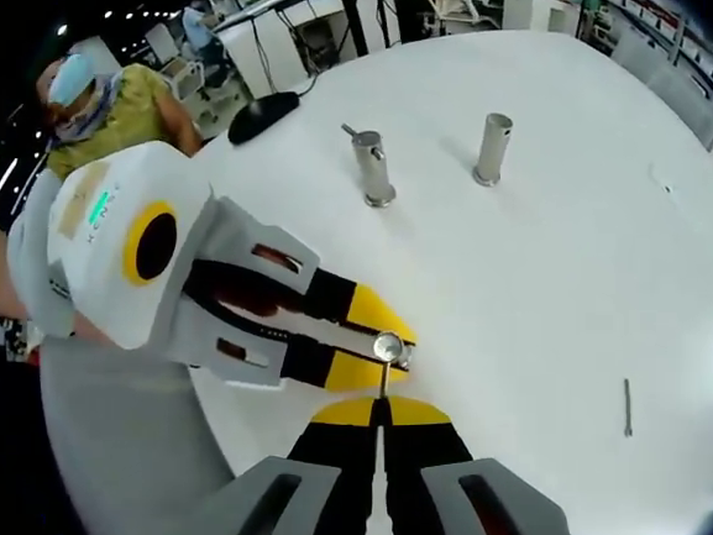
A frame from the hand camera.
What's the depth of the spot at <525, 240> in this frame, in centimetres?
17.0 centimetres

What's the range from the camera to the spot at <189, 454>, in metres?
0.152 metres

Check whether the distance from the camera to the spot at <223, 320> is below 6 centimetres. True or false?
false

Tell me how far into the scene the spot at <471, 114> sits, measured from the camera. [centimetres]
23.6 centimetres

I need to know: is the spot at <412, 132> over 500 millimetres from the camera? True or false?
false

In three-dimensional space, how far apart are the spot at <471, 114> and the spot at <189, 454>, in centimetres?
44.2 centimetres

